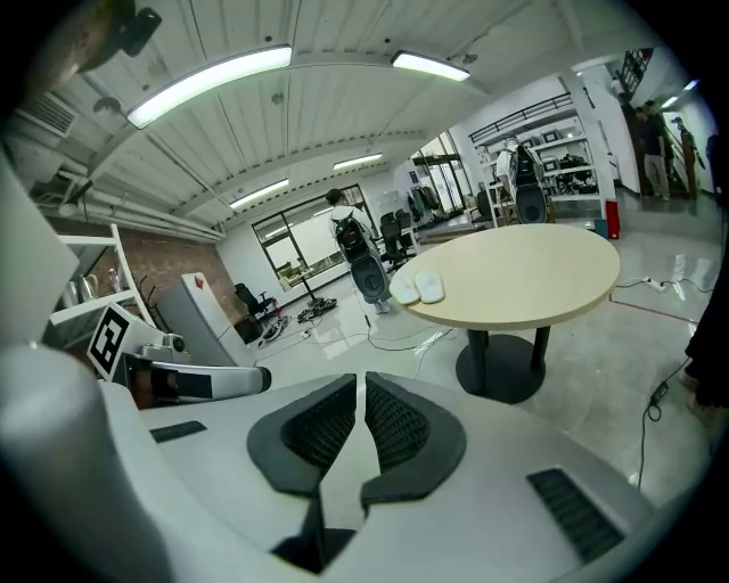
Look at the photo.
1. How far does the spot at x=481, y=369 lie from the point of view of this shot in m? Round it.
approximately 0.7 metres
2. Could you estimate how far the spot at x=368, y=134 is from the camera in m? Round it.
approximately 2.9 metres
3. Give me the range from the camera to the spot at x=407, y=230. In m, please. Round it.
approximately 3.2 metres
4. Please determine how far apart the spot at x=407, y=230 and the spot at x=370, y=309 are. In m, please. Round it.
approximately 1.8 metres
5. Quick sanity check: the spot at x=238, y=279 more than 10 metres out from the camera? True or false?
false
